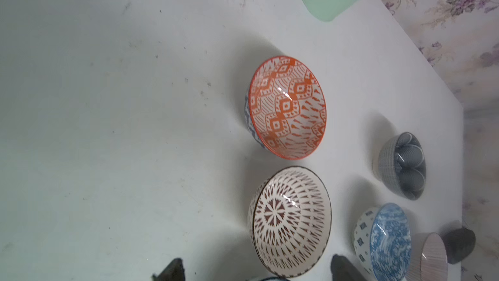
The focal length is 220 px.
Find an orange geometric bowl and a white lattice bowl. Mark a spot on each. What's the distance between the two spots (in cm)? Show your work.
Orange geometric bowl: at (285, 101), depth ≈ 30.9 cm
White lattice bowl: at (289, 213), depth ≈ 29.3 cm
Gap across the image ≈ 14.4 cm
Depth gap = 30.9 - 29.3 = 1.6 cm
Straight-line distance = √(gap across the image² + depth gap²) = √(14.4² + 1.6²) = 14.5 cm
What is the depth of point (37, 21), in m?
0.191
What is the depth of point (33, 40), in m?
0.188
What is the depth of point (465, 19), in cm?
53.4
